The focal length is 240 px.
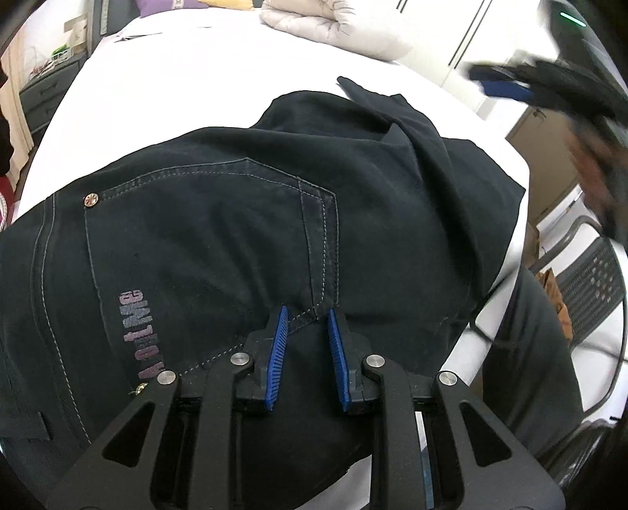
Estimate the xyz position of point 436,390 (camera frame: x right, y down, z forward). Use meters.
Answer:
(0.042, 0.044, 0.062)

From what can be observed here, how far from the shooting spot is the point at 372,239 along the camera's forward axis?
0.151m

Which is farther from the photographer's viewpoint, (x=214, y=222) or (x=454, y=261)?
(x=454, y=261)

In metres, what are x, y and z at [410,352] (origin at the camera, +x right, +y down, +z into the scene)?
(0.062, 0.059, 0.130)

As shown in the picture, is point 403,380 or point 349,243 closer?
point 403,380

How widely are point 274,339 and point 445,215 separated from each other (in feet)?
0.570

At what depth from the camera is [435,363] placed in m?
0.130

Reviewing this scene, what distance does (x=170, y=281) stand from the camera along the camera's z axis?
0.106m

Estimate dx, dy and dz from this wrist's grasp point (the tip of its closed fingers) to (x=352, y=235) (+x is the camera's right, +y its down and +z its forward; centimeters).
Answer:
(2.8, -4.7, 1.8)

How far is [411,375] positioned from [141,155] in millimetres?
194

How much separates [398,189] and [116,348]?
20.9cm

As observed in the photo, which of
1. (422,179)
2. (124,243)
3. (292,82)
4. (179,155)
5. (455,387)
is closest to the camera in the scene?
(455,387)

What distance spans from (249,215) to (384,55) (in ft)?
4.275

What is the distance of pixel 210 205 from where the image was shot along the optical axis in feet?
0.425

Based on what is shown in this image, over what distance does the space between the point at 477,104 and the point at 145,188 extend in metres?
2.538

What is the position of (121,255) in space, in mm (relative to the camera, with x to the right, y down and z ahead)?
(-96, 0, 99)

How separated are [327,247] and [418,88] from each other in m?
0.957

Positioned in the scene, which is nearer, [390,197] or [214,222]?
[214,222]

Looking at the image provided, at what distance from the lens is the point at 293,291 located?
0.127 metres

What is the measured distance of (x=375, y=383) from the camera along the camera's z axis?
7.0cm

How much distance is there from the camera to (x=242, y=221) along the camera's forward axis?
0.435 ft

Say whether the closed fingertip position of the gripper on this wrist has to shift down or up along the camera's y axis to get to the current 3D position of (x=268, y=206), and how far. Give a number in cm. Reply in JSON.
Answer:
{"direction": "up", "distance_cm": 6.4}

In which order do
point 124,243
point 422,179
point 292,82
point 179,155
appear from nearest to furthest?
point 124,243, point 179,155, point 422,179, point 292,82

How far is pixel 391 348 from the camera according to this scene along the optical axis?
0.421ft

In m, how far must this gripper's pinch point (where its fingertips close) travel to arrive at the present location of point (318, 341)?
0.016

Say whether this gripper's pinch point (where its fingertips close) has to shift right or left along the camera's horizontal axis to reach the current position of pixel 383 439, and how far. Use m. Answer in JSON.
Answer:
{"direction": "right", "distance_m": 0.019}

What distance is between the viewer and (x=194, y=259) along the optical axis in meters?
0.116
